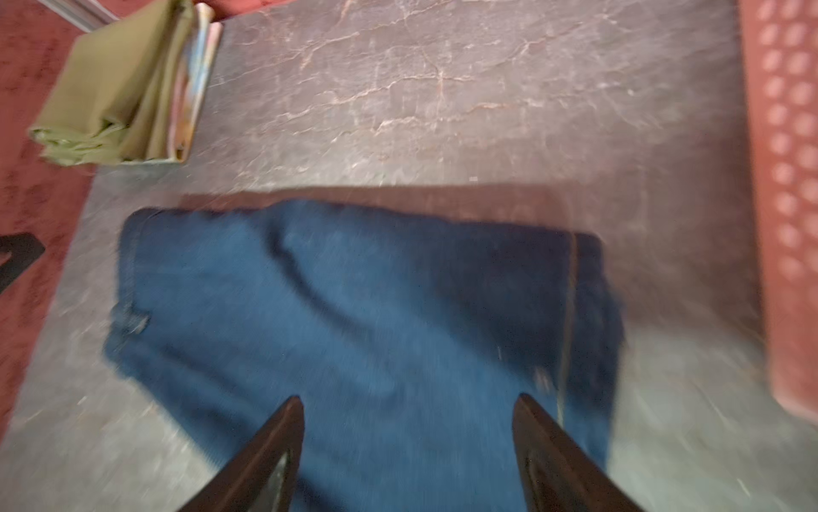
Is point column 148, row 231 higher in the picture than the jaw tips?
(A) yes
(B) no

(A) yes

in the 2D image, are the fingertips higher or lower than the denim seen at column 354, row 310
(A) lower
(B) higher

(A) lower

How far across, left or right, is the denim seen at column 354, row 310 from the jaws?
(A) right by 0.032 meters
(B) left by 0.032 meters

(B) left by 0.032 meters

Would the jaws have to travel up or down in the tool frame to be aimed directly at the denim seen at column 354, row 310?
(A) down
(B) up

(A) down

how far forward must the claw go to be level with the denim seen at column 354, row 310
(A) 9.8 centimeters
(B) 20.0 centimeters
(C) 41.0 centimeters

(A) 9.8 centimeters

